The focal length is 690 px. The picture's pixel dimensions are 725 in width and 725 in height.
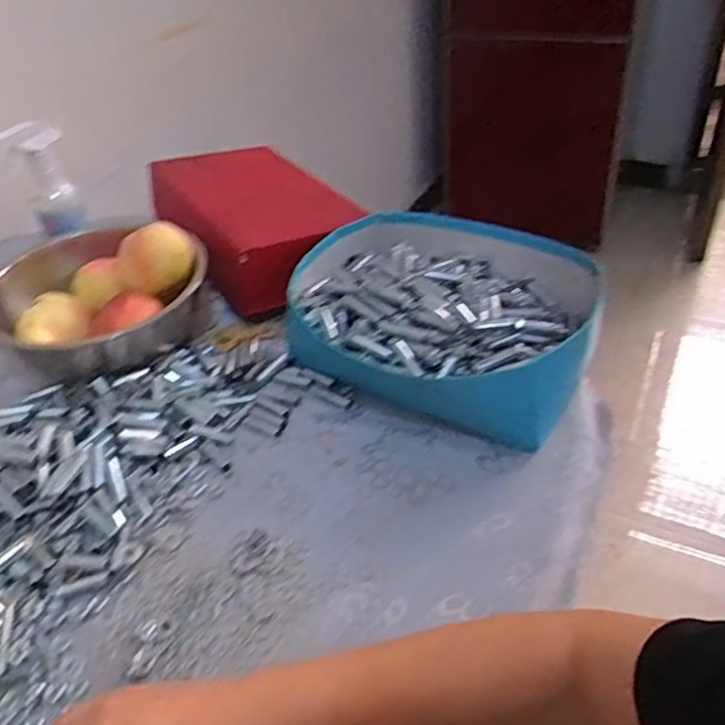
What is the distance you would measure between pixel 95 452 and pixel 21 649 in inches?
6.58

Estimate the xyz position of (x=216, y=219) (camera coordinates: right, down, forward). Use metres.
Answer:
(-0.194, -0.188, 0.910)

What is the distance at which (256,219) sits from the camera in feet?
2.93

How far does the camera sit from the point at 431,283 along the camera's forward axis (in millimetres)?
698

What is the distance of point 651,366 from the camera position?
2095mm

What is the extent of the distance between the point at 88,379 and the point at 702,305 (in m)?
1.95

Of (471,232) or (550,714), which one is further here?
(471,232)

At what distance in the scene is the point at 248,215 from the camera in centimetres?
90.0

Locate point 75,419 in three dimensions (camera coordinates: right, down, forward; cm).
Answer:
(-27.0, 5.4, 65.0)

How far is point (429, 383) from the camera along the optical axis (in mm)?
602

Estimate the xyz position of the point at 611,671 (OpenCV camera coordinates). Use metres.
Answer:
(0.138, 0.171, 0.381)

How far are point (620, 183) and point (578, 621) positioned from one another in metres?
2.55

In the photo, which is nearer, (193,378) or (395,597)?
(395,597)

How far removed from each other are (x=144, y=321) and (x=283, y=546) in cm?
29.8

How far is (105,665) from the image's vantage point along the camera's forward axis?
502mm

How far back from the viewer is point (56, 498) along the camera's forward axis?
570mm

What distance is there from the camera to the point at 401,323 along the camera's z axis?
643mm

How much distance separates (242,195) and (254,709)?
2.221ft

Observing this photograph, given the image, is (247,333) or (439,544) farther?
(247,333)

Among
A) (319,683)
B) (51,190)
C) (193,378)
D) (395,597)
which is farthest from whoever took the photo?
(51,190)

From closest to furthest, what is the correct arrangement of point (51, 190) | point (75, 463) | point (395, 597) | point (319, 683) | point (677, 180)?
point (319, 683)
point (395, 597)
point (75, 463)
point (51, 190)
point (677, 180)

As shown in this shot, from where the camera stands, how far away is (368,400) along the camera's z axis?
692 millimetres

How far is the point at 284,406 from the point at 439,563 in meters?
0.23
